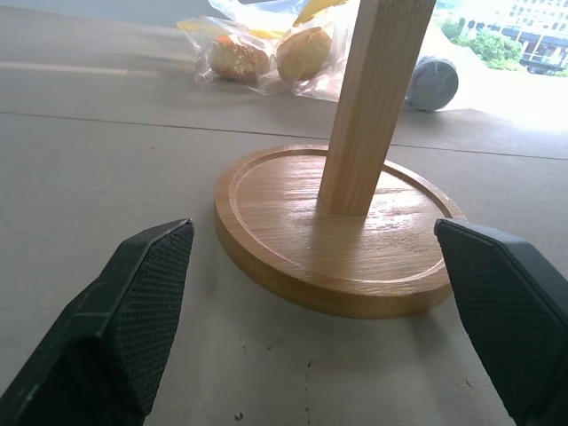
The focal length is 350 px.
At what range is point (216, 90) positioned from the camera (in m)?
0.338

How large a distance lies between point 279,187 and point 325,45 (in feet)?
0.685

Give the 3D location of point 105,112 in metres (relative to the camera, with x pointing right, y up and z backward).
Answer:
(-0.129, 0.074, -0.250)

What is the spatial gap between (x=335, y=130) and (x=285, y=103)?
187 mm

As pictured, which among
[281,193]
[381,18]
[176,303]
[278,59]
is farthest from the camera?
[278,59]

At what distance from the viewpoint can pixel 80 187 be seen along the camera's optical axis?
0.541 feet

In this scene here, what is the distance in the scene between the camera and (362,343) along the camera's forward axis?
0.113 m

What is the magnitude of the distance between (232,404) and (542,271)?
0.078 m

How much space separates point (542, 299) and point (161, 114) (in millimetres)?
262

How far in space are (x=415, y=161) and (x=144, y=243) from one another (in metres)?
0.221

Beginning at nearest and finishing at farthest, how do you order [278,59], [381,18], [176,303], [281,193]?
[176,303] → [381,18] → [281,193] → [278,59]

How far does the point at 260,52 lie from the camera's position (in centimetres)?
33.8

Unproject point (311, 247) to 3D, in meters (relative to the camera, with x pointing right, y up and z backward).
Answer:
(0.010, -0.013, -0.136)

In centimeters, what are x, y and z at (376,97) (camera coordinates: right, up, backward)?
(3.6, 4.6, -13.7)

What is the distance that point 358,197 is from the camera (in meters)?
0.158

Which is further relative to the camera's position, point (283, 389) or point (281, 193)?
point (281, 193)

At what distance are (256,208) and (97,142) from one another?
0.120 m

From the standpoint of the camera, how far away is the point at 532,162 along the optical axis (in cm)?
29.5

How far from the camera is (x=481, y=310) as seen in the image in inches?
3.09

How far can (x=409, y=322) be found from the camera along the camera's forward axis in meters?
0.124

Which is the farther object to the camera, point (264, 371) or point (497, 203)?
point (497, 203)

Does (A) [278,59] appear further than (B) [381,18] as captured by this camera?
Yes

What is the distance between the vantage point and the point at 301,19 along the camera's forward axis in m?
0.339
